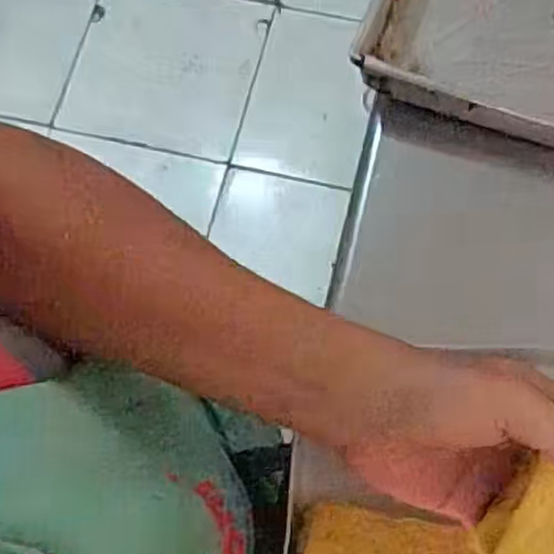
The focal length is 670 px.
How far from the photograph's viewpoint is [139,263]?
32.8 cm

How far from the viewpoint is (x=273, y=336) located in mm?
324

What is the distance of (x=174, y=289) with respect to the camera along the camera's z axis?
32.7 cm

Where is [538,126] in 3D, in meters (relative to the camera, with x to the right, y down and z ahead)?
(0.176, -0.101, 0.434)

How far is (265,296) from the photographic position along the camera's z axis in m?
0.335

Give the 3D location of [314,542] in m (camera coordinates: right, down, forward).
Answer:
(0.023, 0.152, 0.380)

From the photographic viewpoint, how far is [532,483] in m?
0.297

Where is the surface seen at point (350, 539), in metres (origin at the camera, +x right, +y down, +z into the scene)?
(0.043, 0.151, 0.378)

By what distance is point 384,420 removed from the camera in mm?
304

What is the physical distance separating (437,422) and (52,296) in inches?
6.93

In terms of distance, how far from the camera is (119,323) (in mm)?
317

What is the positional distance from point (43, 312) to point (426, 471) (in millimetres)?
184

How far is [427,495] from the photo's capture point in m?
0.320

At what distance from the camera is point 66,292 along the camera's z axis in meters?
0.311
